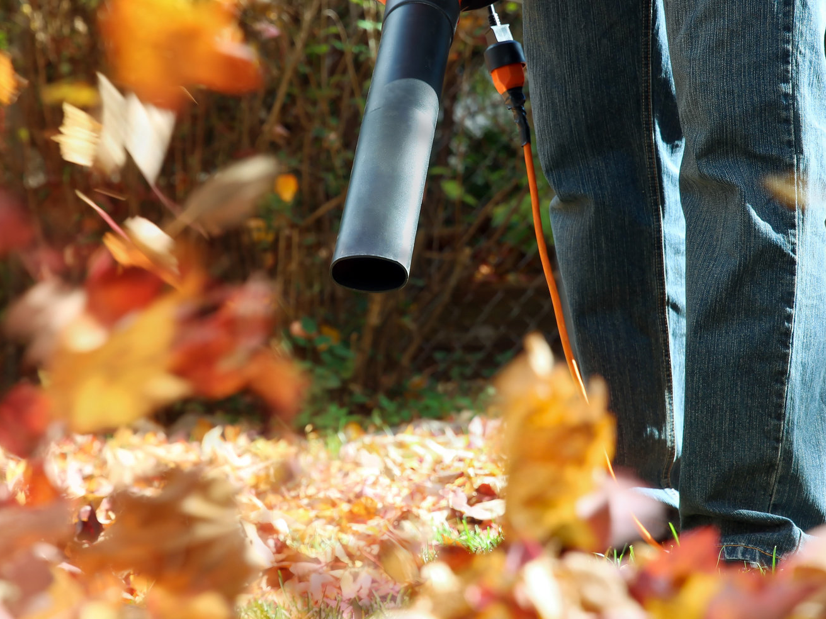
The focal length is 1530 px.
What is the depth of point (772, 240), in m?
1.52
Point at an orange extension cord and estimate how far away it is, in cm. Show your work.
Location: (558, 303)
Endpoints: (522, 147), (652, 545)
Size in pixels = √((652 - 522)² + (545 - 147)²) = 419 px
Physical size ≈ 50.2 cm
Depth = focal length · physical size / size in pixels = 1530 · 50.2 / 419 = 183.3 cm
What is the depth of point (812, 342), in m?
1.54
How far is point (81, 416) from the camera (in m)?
1.02
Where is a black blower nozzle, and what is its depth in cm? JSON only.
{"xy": [396, 133], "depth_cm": 141.3}
